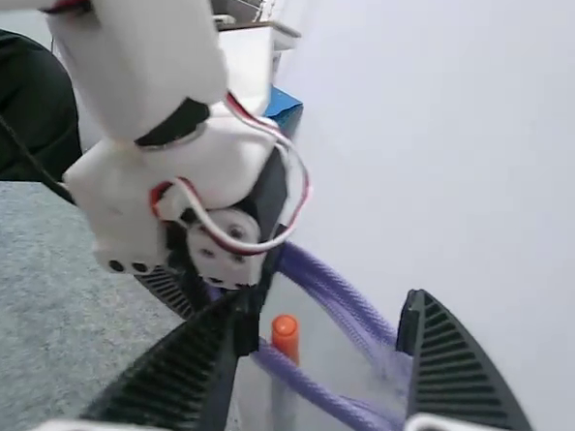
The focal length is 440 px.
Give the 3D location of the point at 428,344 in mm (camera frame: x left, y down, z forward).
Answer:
(-32, 29, 98)

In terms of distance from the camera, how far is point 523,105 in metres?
0.431

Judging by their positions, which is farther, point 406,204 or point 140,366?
point 406,204

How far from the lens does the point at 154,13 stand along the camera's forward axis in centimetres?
10.5

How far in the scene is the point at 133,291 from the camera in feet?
1.366

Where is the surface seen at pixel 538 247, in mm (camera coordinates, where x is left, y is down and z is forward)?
(-246, 31, 424)

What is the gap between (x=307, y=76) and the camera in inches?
23.59

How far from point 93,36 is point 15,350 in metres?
0.289

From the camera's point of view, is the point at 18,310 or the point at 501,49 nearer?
the point at 18,310

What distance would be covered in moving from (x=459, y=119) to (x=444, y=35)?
0.315ft

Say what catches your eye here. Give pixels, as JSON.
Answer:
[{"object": "pen", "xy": [285, 331]}]

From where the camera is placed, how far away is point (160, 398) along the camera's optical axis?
0.276ft

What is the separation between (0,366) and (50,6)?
0.285 metres

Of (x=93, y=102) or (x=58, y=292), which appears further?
(x=58, y=292)

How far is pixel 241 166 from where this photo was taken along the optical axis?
0.444ft

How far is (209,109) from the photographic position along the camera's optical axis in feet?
0.429

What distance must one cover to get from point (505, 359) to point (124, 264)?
421mm

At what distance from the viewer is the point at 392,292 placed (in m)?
0.522
